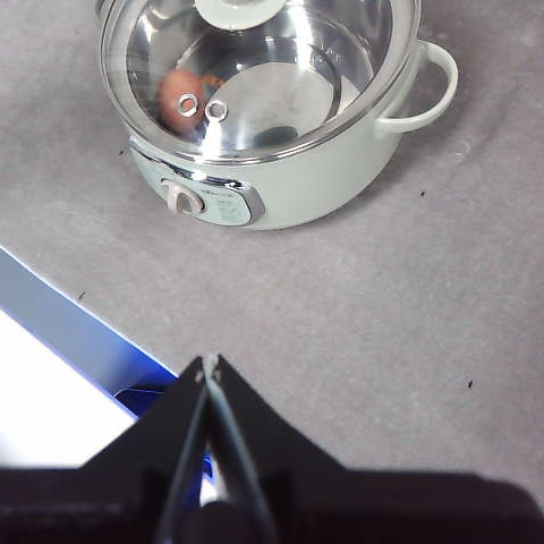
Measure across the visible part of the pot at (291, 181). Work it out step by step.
Actual span ≈ 22.4 cm
Opposite edges: (120, 115), (439, 115)
Apparent span = 439 - 120 = 319 px
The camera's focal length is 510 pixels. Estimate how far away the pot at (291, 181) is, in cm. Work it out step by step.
Distance from the camera = focal length · actual span / apparent span = 510 · 22.4 / 319 = 35.8 cm
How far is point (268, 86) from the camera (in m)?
0.482
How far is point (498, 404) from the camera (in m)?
0.388
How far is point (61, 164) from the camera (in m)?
0.554
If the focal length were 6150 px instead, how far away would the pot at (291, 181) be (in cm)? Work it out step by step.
Distance from the camera = focal length · actual span / apparent span = 6150 · 22.4 / 319 = 431.8 cm
